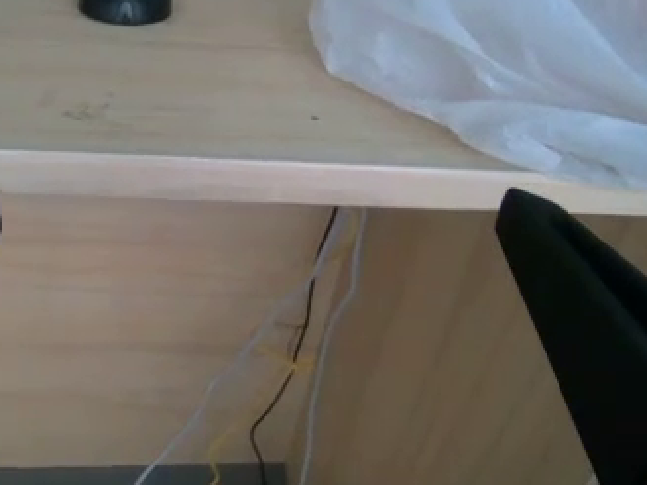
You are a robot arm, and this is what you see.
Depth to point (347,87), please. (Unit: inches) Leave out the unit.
11.9

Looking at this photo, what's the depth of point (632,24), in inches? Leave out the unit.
9.5

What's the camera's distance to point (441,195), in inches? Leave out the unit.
10.2

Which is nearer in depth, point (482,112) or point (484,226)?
point (482,112)

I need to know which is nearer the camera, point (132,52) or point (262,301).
point (132,52)

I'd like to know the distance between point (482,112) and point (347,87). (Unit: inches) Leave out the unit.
2.7

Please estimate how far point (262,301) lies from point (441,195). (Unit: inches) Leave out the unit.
26.4

